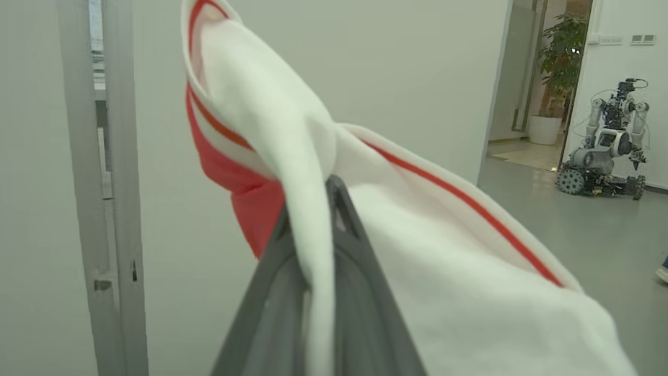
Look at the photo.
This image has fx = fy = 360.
Along the viewing direction, how far away is the spot at (55, 302)?
(1) 473 mm (2) 319 mm
-> 1
Please compare the spot at (596, 40) and the spot at (440, 3) and say which is nearer to the camera.
(1) the spot at (596, 40) (2) the spot at (440, 3)
-> 2
Now find how far the spot at (143, 317) is from the spot at (138, 99).
(1) 127 mm (2) 76 mm (3) 357 mm (4) 213 mm
-> 3
Now find how far the spot at (596, 40) is from the spot at (586, 37).
(1) 80 mm (2) 54 mm
-> 1
Tell me how far into the scene the spot at (143, 317) sits, measured from the camera.
(1) 80 mm (2) 568 mm (3) 154 mm (4) 296 mm
-> 2
whether the spot at (523, 91) is farther from the viewer than the spot at (586, 37)
(1) Yes (2) No
-> 1
In this picture, how far from the camera is the spot at (138, 99)?
(1) 474 mm (2) 239 mm (3) 120 mm
-> 1
